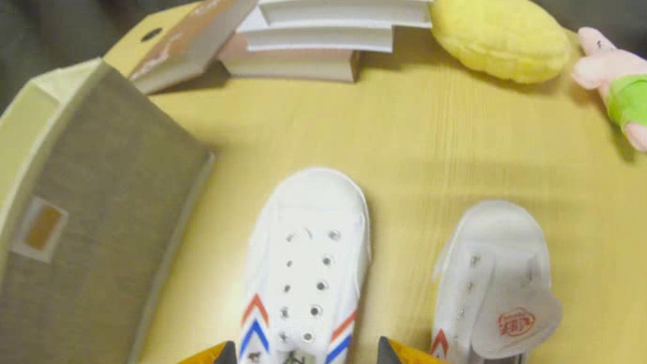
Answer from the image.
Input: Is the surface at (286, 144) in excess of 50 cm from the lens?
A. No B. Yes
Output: A.
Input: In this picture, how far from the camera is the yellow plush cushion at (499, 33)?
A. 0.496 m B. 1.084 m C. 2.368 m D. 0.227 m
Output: D.
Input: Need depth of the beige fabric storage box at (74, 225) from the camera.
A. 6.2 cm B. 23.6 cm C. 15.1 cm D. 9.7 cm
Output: C.
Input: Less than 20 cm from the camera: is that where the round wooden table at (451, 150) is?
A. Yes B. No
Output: B.
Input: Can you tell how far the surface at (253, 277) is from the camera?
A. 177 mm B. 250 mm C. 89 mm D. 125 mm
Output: A.
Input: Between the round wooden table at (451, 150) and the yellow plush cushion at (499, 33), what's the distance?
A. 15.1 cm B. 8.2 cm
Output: A.
